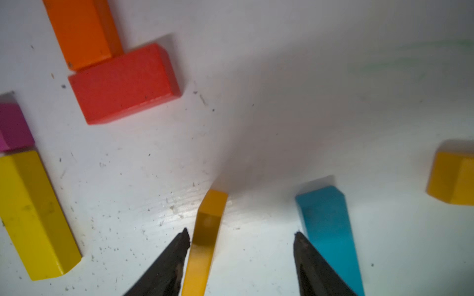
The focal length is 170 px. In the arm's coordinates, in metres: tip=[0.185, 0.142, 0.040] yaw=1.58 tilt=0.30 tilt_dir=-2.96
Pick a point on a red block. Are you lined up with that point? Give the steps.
Red block: at (123, 84)
Where the gripper would land: (239, 209)
Error right in the image ~ -0.070 m
Error up in the image ~ 0.083 m
Image right, in the arm's axes = (cos(yaw), sin(yaw)) = (cos(1.58), sin(1.58)) = (-0.009, 1.000)
Image up, in the arm's axes = (-sin(yaw), cos(yaw)) = (-1.000, -0.009)
Move = error right * image right + error up * image up = -0.070 * (-0.009, 1.000) + 0.083 * (-1.000, -0.009) = (-0.082, -0.071) m
Goal = tip + move = (0.185, 0.142) + (-0.082, -0.071) = (0.103, 0.071) m
Distance to move = sqrt((-0.082)**2 + (-0.071)**2) = 0.108 m
Lined up (within 0.02 m)? 0.108 >= 0.02, so no
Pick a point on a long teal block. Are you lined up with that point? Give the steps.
Long teal block: at (328, 225)
Where the gripper would land: (239, 209)
Error right in the image ~ 0.061 m
Error up in the image ~ -0.002 m
Image right, in the arm's axes = (cos(yaw), sin(yaw)) = (cos(1.58), sin(1.58)) = (-0.009, 1.000)
Image up, in the arm's axes = (-sin(yaw), cos(yaw)) = (-1.000, -0.009)
Move = error right * image right + error up * image up = 0.061 * (-0.009, 1.000) + (-0.002) * (-1.000, -0.009) = (0.001, 0.061) m
Goal = tip + move = (0.185, 0.142) + (0.001, 0.061) = (0.186, 0.203) m
Distance to move = sqrt(0.001**2 + 0.061**2) = 0.061 m
Lined up (within 0.02 m)? 0.061 >= 0.02, so no
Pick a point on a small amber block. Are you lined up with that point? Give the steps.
Small amber block: at (206, 231)
Where the gripper would land: (239, 209)
Error right in the image ~ -0.018 m
Error up in the image ~ 0.003 m
Image right, in the arm's axes = (cos(yaw), sin(yaw)) = (cos(1.58), sin(1.58)) = (-0.009, 1.000)
Image up, in the arm's axes = (-sin(yaw), cos(yaw)) = (-1.000, -0.009)
Move = error right * image right + error up * image up = -0.018 * (-0.009, 1.000) + 0.003 * (-1.000, -0.009) = (-0.003, -0.018) m
Goal = tip + move = (0.185, 0.142) + (-0.003, -0.018) = (0.182, 0.124) m
Distance to move = sqrt((-0.003)**2 + (-0.018)**2) = 0.018 m
Lined up (within 0.02 m)? 0.018 < 0.02, so yes
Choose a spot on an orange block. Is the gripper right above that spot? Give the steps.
Orange block: at (82, 31)
Where the gripper would land: (239, 209)
Error right in the image ~ -0.092 m
Error up in the image ~ 0.111 m
Image right, in the arm's axes = (cos(yaw), sin(yaw)) = (cos(1.58), sin(1.58)) = (-0.009, 1.000)
Image up, in the arm's axes = (-sin(yaw), cos(yaw)) = (-1.000, -0.009)
Move = error right * image right + error up * image up = -0.092 * (-0.009, 1.000) + 0.111 * (-1.000, -0.009) = (-0.110, -0.093) m
Goal = tip + move = (0.185, 0.142) + (-0.110, -0.093) = (0.075, 0.049) m
Distance to move = sqrt((-0.110)**2 + (-0.093)**2) = 0.144 m
Lined up (within 0.02 m)? 0.144 >= 0.02, so no
